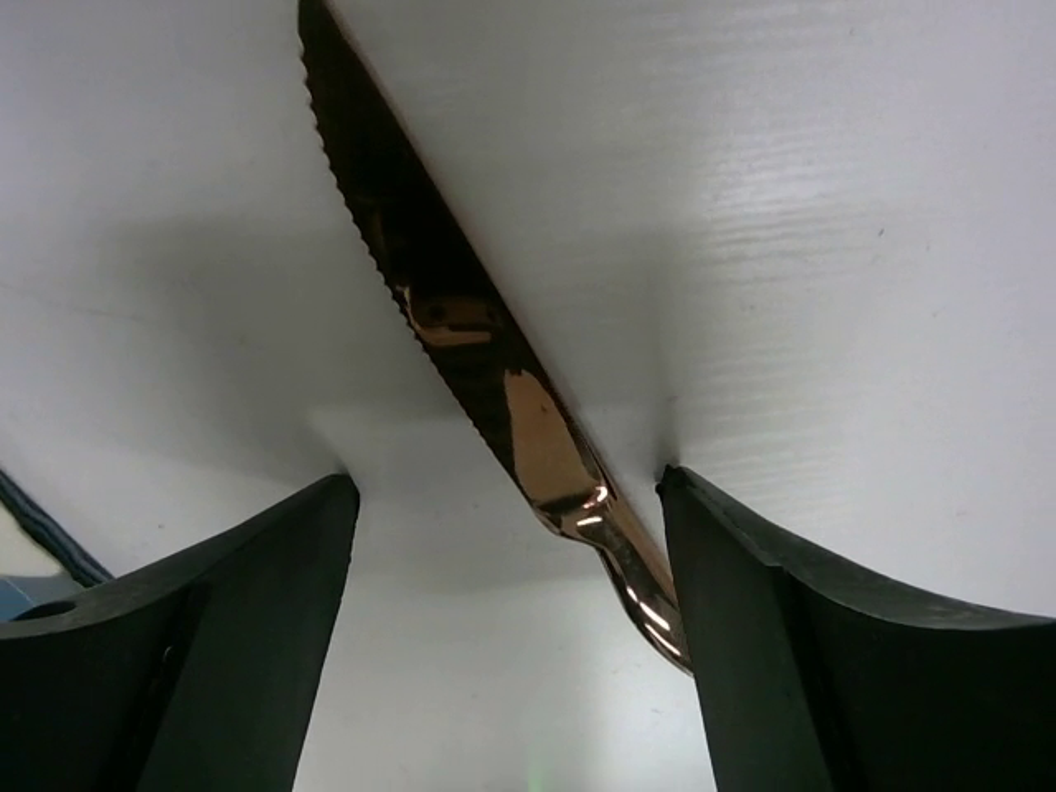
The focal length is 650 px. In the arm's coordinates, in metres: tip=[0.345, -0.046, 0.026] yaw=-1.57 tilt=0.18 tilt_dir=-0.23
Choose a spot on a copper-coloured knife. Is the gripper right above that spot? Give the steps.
Copper-coloured knife: at (452, 306)
Spot straight below the gripper: (508, 478)
Offset right in the picture ≈ -0.008 m
Offset up in the picture ≈ 0.048 m
Picture right, in the arm's axes = (cos(yaw), sin(yaw)) = (cos(-1.57), sin(-1.57)) = (0.001, -1.000)
Picture up, in the arm's axes = (-sin(yaw), cos(yaw)) = (1.000, 0.001)
Move = offset right * picture right + offset up * picture up = -0.008 * (0.001, -1.000) + 0.048 * (1.000, 0.001) = (0.048, 0.008) m
New position = tip + move = (0.345, -0.046) + (0.048, 0.008) = (0.393, -0.038) m
Length of the move = sqrt(0.048^2 + 0.008^2) = 0.049 m
Lined up (within 0.02 m)? 0.049 >= 0.02, so no
